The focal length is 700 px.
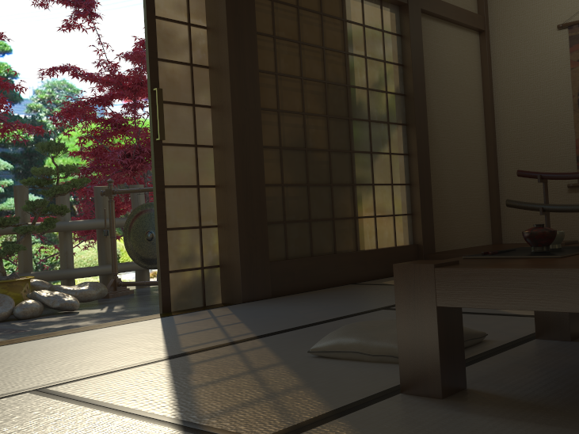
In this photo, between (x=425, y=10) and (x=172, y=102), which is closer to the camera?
(x=172, y=102)

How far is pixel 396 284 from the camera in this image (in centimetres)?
189

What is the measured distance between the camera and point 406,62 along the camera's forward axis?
5.81 metres

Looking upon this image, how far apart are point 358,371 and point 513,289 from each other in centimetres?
70

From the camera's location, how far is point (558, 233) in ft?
7.15

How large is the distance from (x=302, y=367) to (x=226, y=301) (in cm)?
210

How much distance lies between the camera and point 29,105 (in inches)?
391

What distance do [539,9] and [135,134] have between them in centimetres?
443

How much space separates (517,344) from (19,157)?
875 centimetres

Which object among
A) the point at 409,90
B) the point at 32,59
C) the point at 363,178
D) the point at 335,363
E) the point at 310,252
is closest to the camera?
the point at 335,363

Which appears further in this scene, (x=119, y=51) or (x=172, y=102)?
(x=119, y=51)

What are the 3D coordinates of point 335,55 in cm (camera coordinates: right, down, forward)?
(34, -120, 519)

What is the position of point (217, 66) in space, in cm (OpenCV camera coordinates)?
(-44, -93, 436)

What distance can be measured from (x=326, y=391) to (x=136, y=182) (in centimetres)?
642

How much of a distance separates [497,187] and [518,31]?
1.51 m

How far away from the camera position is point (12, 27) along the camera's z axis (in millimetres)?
9829

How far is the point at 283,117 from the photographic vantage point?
4.75 m

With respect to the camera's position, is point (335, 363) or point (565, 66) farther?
point (565, 66)

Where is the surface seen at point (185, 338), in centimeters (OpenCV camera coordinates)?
(-45, 52, 306)

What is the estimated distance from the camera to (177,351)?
2.77 metres

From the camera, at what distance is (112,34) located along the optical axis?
1057 cm

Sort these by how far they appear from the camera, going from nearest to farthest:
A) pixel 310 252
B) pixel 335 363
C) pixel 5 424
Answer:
pixel 5 424 < pixel 335 363 < pixel 310 252

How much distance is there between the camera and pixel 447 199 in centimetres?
622
